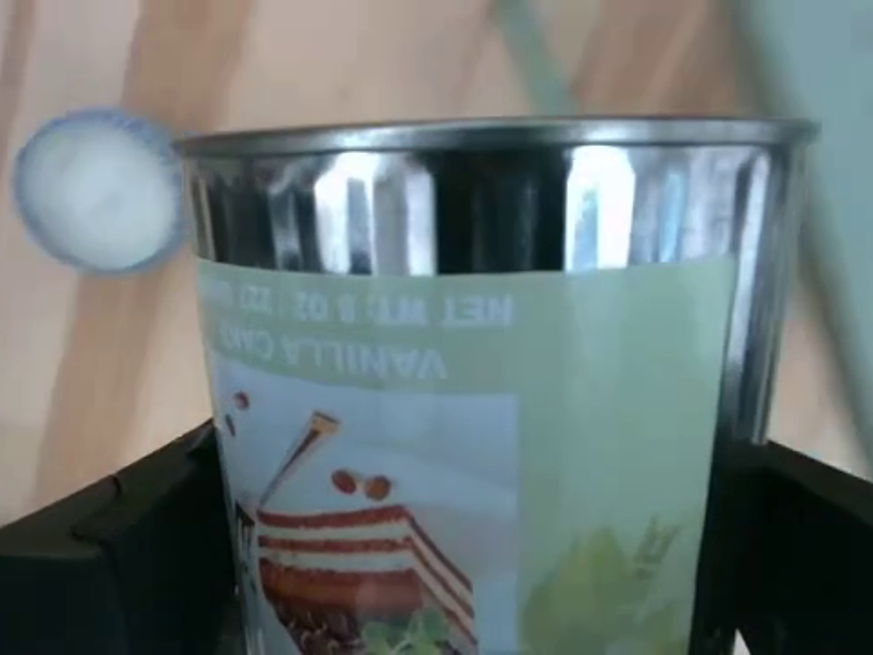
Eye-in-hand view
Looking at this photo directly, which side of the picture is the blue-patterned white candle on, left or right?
left
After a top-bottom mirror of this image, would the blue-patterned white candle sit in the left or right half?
left
